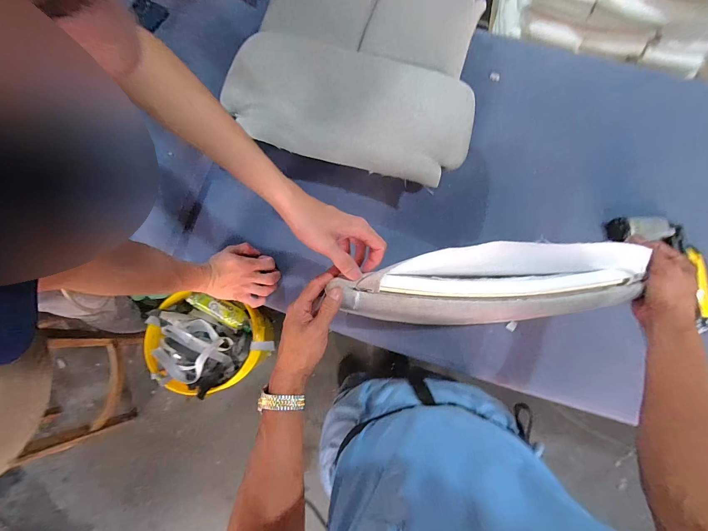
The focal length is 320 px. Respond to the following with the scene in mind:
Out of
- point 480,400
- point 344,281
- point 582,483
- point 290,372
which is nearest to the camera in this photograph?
point 290,372

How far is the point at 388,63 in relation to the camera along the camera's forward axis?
59.2 cm

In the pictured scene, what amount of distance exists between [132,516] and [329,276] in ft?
4.70

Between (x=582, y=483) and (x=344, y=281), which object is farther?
(x=582, y=483)

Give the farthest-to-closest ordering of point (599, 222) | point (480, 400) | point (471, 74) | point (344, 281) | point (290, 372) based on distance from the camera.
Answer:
point (471, 74), point (599, 222), point (480, 400), point (344, 281), point (290, 372)

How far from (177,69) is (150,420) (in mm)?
1392

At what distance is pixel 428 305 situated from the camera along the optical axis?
0.41m

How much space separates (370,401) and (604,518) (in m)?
1.18

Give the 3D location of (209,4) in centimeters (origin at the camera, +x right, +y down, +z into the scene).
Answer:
(-32.0, -57.9, 70.8)

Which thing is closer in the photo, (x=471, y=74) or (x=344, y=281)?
(x=344, y=281)

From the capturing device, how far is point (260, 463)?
0.34 meters

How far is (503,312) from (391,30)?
635mm

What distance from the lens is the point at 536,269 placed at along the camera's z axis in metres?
0.43

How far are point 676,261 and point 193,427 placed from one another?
1.56m

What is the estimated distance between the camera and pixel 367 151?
561mm

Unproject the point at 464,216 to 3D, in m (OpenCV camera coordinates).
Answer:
(0.229, -0.102, 0.659)

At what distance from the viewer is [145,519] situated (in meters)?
1.20

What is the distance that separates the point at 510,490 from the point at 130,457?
1466mm

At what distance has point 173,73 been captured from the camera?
1.131 ft

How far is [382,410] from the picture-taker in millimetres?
465

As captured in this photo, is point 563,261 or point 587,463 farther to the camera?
point 587,463

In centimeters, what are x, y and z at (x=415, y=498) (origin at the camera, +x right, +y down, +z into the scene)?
(5.2, 19.8, 27.0)

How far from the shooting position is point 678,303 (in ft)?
1.26
